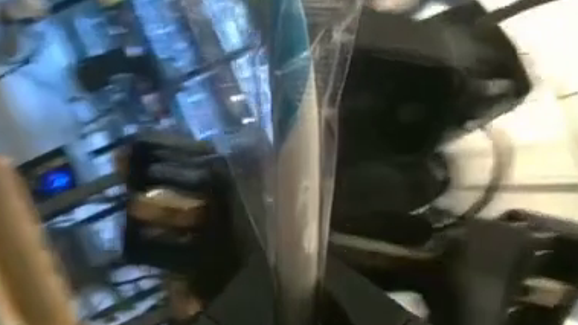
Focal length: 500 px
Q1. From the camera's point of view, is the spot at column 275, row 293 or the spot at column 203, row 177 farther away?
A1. Depth comparison of the spot at column 203, row 177 and the spot at column 275, row 293: the farther is the spot at column 203, row 177.

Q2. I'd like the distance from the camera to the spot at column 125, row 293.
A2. The camera sees the spot at column 125, row 293 at a depth of 2773 mm.

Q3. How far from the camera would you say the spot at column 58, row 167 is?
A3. In this image, the depth of the spot at column 58, row 167 is roughly 2405 mm.

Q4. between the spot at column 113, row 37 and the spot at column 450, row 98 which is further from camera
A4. Comparing the spot at column 450, row 98 and the spot at column 113, row 37, the more distant object is the spot at column 113, row 37.

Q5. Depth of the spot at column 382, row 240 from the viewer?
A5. The camera sees the spot at column 382, row 240 at a depth of 198 mm.

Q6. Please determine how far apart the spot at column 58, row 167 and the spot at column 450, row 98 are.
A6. The actual distance between the spot at column 58, row 167 and the spot at column 450, row 98 is close to 2528 mm.

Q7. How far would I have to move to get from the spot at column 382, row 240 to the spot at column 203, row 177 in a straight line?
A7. The distance from the spot at column 382, row 240 to the spot at column 203, row 177 is 75 mm.

